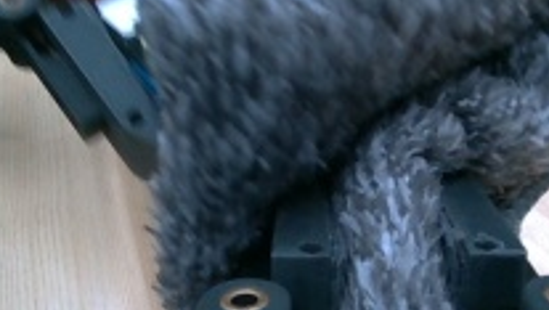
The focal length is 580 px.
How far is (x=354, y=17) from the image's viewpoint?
0.075m

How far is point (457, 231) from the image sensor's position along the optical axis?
79 millimetres

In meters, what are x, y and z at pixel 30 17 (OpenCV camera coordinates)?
(-0.046, -0.026, 0.115)

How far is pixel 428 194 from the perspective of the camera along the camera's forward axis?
0.082m

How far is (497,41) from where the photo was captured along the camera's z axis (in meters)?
0.084

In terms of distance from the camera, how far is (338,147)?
0.280 ft

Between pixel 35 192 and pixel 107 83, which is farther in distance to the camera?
pixel 35 192

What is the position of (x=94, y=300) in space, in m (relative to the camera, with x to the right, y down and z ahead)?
(-0.069, 0.056, 0.227)

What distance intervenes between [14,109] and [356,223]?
29.5 centimetres

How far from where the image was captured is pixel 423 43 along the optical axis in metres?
0.079

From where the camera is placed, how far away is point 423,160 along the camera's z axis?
0.085 meters

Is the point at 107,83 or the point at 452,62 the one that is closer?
the point at 452,62

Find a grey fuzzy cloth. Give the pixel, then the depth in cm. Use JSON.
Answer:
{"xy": [425, 72], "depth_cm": 8.2}

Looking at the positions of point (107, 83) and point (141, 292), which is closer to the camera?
point (107, 83)

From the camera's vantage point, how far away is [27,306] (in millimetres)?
229
